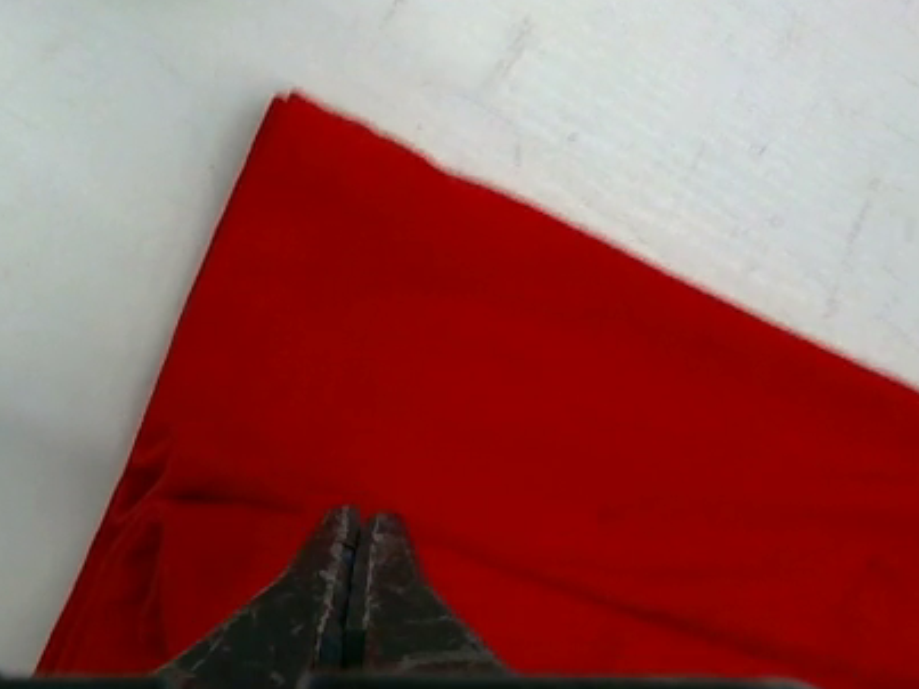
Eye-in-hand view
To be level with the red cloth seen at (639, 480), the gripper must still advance 2 inches.
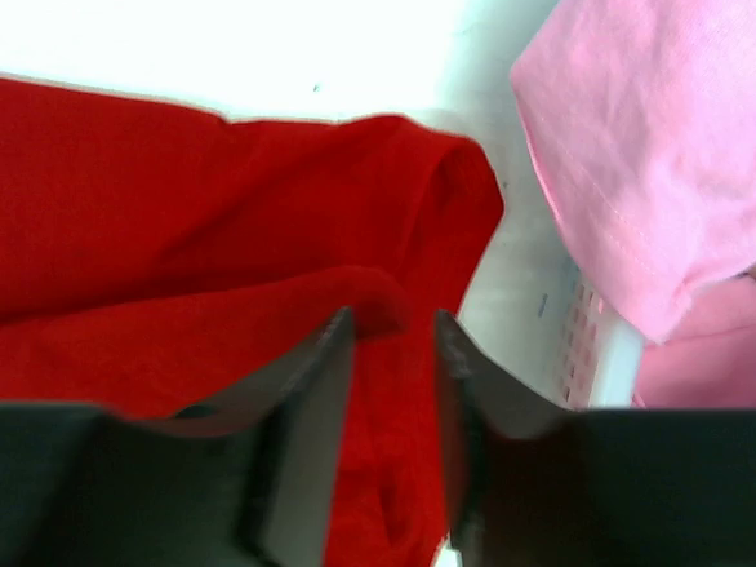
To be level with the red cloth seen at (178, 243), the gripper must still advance 2 inches.
